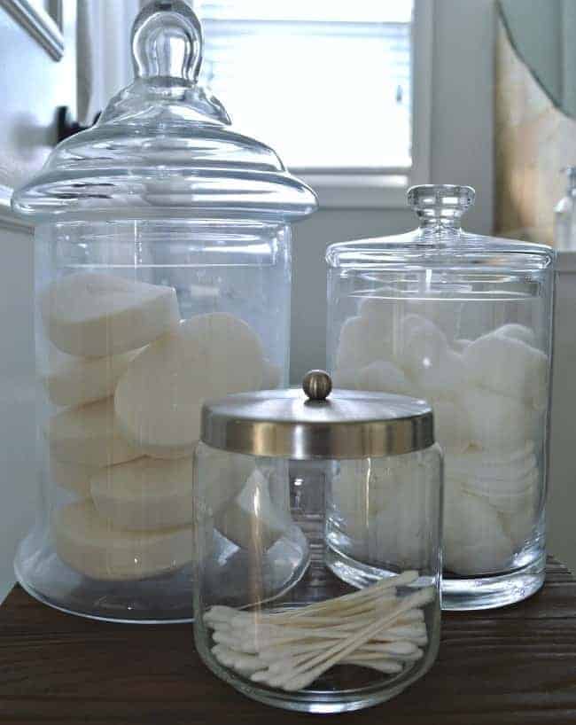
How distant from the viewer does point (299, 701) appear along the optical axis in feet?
1.43

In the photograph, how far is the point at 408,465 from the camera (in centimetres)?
51

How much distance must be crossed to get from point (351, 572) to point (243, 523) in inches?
3.7

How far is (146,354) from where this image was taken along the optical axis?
0.55 metres

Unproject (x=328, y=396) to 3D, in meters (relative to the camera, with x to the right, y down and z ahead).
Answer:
(0.02, 0.02, 0.48)

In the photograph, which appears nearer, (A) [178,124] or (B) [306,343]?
(A) [178,124]

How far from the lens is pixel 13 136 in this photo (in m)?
0.84

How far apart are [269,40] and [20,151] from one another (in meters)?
0.88

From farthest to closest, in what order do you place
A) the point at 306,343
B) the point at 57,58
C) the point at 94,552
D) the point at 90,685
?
the point at 306,343
the point at 57,58
the point at 94,552
the point at 90,685

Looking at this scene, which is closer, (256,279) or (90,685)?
(90,685)

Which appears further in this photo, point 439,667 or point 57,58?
point 57,58

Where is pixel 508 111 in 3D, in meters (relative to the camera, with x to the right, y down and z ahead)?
(0.40, -0.46, 1.51)

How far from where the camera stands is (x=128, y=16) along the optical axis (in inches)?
59.6

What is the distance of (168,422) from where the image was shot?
0.55 meters

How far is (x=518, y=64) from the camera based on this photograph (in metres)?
1.49

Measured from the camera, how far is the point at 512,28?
1.48 metres

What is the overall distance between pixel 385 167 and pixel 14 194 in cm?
105

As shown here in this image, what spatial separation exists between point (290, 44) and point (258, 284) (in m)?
1.13

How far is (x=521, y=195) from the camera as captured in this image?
4.87 ft

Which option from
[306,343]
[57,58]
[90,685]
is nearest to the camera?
[90,685]

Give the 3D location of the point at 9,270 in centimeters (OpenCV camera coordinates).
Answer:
(-27, -9, 80)

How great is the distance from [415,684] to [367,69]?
1361 mm

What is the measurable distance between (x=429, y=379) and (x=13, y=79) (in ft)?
1.76
